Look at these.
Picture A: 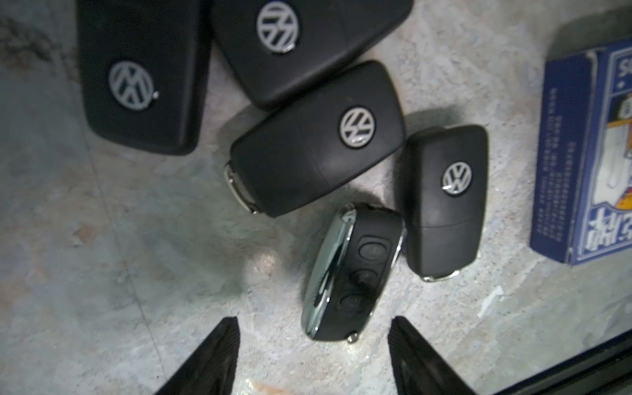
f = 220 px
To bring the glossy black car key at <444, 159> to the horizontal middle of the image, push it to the left.
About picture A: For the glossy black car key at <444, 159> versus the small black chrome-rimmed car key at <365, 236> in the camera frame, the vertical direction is up.
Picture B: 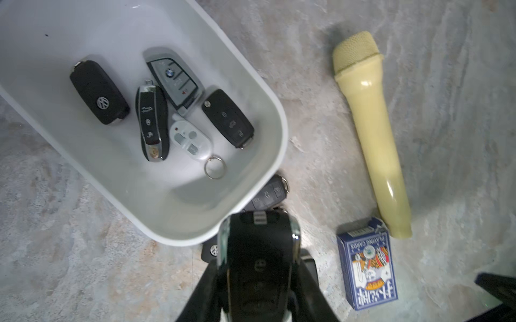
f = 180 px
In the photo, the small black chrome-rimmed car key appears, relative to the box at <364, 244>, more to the left.
